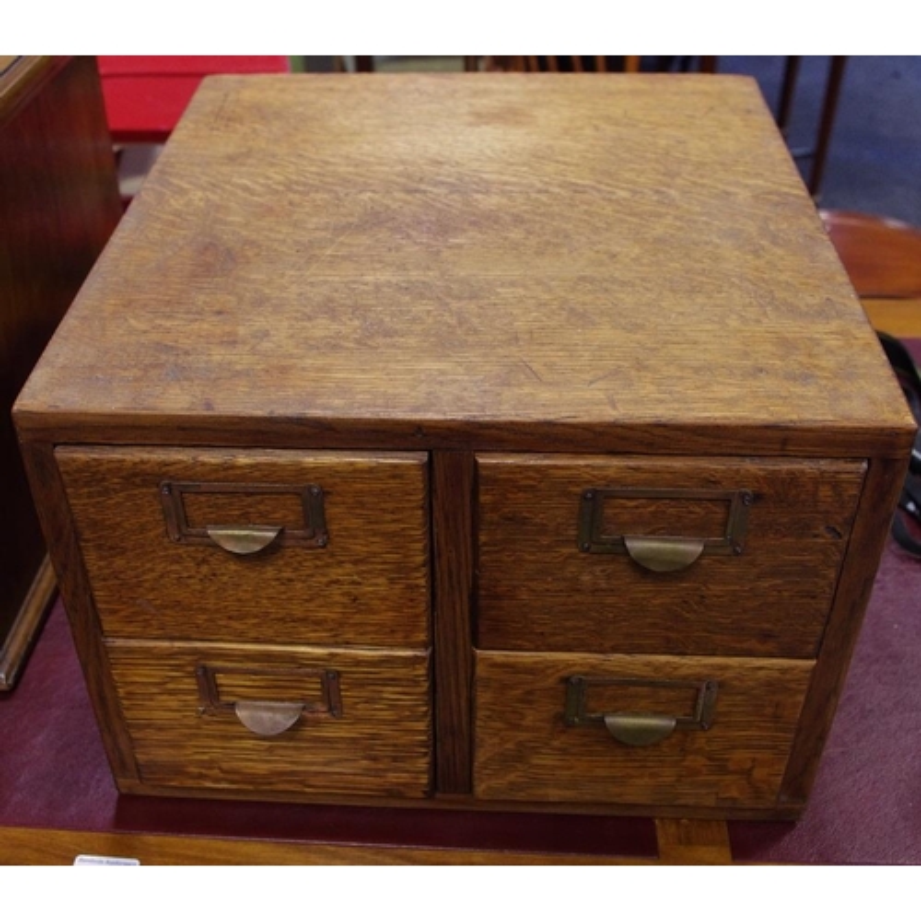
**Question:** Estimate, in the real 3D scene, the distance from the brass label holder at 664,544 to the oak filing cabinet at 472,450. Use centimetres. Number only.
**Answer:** 9.3

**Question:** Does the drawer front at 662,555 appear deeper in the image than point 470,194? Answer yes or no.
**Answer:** No.

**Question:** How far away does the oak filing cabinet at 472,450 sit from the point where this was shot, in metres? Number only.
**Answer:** 0.771

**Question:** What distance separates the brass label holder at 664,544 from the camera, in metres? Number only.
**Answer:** 0.785

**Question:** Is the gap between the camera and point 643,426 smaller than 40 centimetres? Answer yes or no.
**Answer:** No.

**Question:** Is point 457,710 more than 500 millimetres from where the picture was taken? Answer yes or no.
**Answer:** Yes.

